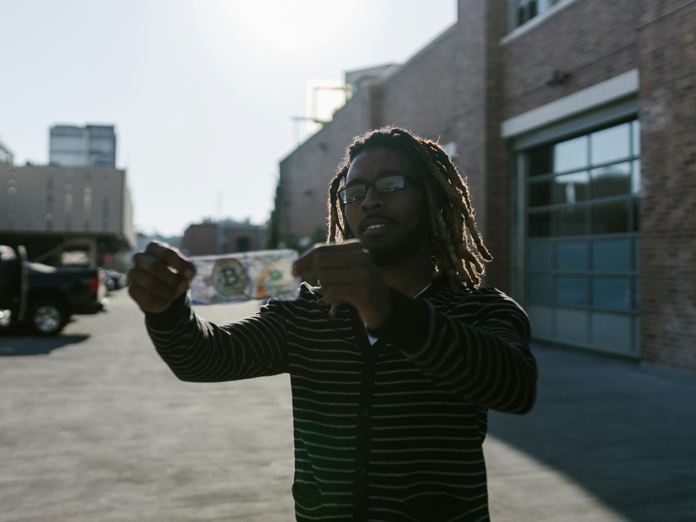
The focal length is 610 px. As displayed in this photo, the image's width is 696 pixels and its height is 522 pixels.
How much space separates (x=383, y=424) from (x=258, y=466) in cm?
377

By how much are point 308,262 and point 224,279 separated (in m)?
3.26

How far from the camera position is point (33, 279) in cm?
1401

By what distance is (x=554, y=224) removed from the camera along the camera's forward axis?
12800mm

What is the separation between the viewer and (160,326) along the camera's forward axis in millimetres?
1488

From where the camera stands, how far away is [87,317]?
813 inches

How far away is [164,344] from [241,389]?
23.4 feet

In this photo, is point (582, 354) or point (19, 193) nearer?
point (582, 354)

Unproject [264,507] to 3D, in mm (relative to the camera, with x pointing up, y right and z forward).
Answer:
(-1680, -573, 4145)

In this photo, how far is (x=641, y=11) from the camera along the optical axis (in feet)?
30.7

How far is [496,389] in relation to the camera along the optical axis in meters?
1.37

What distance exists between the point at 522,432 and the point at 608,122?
22.5 ft

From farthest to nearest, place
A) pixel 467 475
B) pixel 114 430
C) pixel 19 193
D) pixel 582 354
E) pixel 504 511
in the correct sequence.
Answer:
pixel 19 193, pixel 582 354, pixel 114 430, pixel 504 511, pixel 467 475

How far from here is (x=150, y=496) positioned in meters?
4.33

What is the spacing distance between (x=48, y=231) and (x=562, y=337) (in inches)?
949

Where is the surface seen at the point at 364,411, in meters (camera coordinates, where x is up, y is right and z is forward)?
(-0.39, 0.04, 1.58)

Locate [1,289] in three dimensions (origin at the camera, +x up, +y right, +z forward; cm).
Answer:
(-53, -647, 1124)

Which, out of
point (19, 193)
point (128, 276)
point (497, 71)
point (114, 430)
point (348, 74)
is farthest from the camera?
point (348, 74)

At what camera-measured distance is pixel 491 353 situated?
1362 millimetres

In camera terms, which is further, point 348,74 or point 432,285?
point 348,74

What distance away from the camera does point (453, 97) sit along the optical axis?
15.4m

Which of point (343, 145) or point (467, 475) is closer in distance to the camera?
point (467, 475)

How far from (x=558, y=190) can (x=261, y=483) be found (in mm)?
9984
